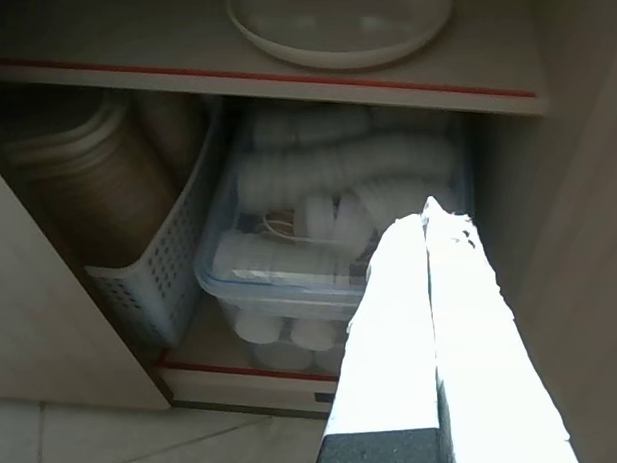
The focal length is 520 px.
Let me know the depth of the dish seen at (338, 14). Use centimetres.
50 centimetres

How much is the distance from the dish seen at (338, 14) to pixel (254, 247) (centimetres)?
25 centimetres

Find out if pixel (218, 316) is farther than 200 centimetres from the camera
no

Could you check which is nearer to the camera, pixel (548, 271) or pixel (90, 384)?
pixel (548, 271)

How far does the camera sit from pixel (385, 110) (centimetres)?
73 centimetres

